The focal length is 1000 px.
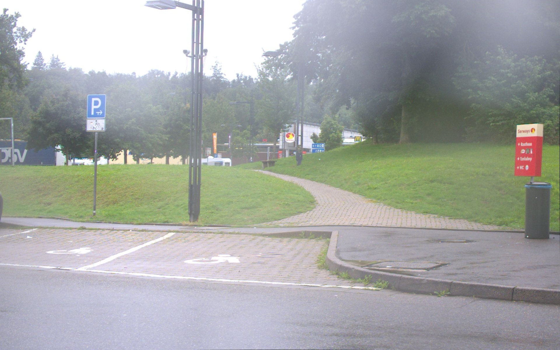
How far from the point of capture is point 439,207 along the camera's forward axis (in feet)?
78.3

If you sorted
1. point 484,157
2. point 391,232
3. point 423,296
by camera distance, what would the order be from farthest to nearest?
point 484,157 → point 391,232 → point 423,296

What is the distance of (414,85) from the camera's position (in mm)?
45809

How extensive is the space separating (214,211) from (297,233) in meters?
5.84

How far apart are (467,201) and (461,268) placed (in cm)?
1342

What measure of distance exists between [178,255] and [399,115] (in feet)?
117

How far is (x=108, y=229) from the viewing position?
72.0 feet

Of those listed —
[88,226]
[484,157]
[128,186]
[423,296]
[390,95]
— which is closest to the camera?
[423,296]

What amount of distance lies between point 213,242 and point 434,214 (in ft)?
20.9

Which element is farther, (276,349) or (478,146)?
(478,146)

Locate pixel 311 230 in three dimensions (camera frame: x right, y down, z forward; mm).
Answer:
(649, 1139, 19393)

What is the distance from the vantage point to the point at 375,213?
23383 mm

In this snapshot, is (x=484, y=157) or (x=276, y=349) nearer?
(x=276, y=349)

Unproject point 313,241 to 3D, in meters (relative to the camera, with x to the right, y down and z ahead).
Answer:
(0.66, 1.30, 18.64)

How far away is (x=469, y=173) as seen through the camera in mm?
29792

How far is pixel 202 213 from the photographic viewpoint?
23.2 meters

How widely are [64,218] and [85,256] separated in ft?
28.0

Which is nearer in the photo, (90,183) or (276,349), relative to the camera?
(276,349)

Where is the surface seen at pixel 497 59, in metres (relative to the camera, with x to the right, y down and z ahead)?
(9.24, -4.67, 42.04)

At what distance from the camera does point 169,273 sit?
14.3m

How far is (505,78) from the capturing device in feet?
134

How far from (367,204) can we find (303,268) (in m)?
11.4

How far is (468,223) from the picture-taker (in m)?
20.7
